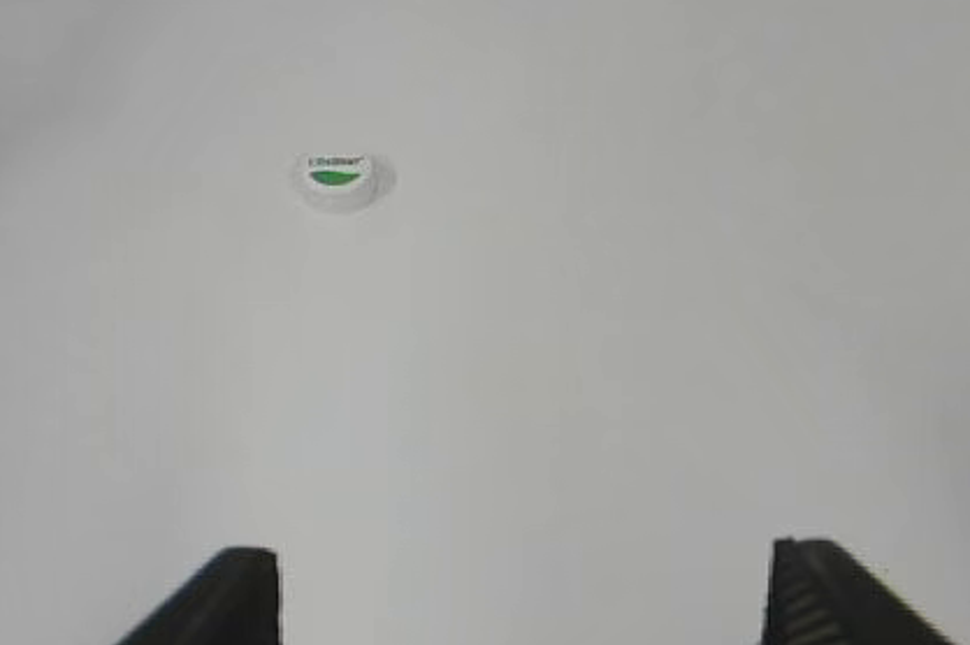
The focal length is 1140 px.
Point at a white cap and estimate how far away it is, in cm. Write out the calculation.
Location: (337, 182)
Edges: (298, 184), (374, 184)
Size in pixels = 374 - 298 = 76 px
Real size ≈ 3.2 cm
Distance from the camera = focal length × real size / size in pixels = 1140 × 3.2 / 76 = 48.0 cm
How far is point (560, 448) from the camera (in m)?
0.413
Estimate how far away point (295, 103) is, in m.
0.515
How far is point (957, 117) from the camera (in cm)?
51.9
